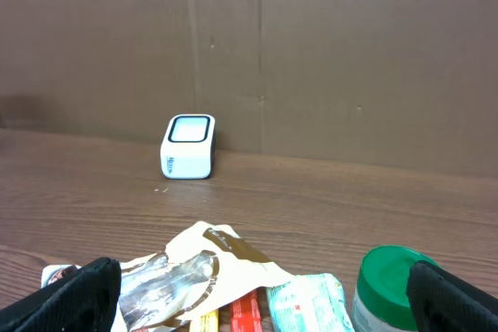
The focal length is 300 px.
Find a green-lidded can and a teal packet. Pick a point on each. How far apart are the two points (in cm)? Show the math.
Green-lidded can: at (382, 313), depth ≈ 22.0 cm
Teal packet: at (306, 301), depth ≈ 27.6 cm
Difference in the image plane ≈ 5.1 cm
Depth difference = 27.6 - 22.0 = 5.6 cm
Straight-line distance = √(difference in the image plane² + depth difference²) = √(5.1² + 5.6²) = 7.6 cm
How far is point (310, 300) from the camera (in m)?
0.276
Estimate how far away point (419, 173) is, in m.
0.580
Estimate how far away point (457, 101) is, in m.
0.523
